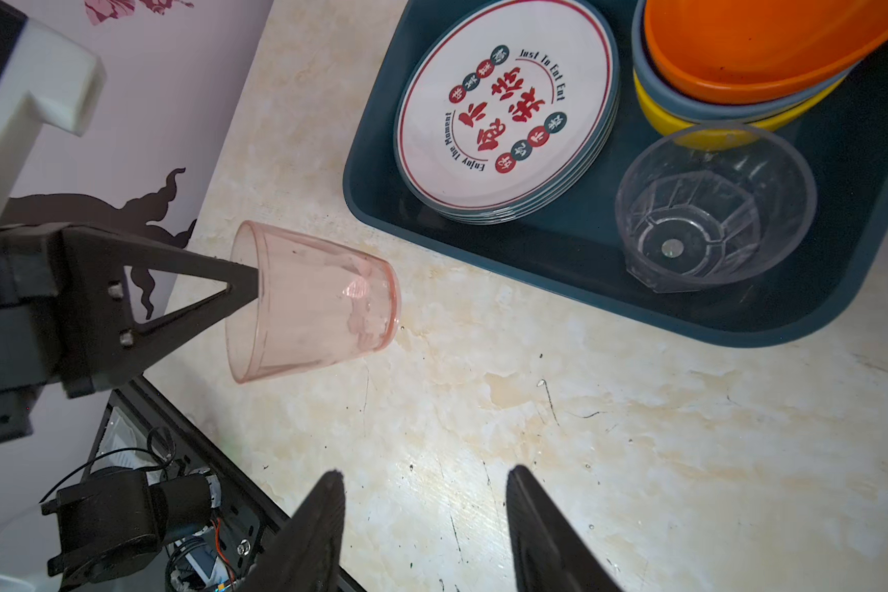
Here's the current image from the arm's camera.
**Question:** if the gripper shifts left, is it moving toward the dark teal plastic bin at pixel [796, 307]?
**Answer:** no

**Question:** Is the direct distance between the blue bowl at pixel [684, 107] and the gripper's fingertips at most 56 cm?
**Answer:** yes

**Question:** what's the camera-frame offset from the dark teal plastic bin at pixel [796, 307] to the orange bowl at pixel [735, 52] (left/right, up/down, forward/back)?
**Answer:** left 1.5 cm / up 14.3 cm / forward 2.0 cm

